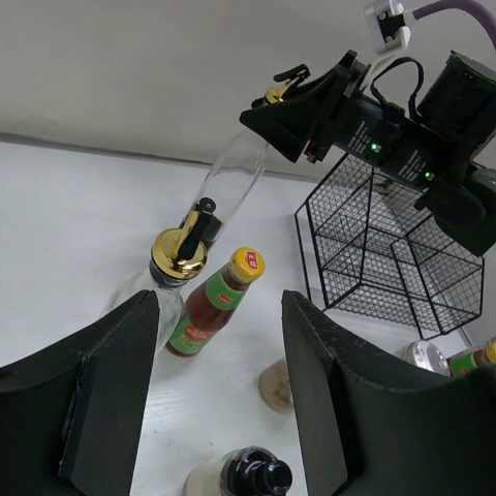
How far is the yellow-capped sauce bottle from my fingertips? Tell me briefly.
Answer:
About 0.263m.
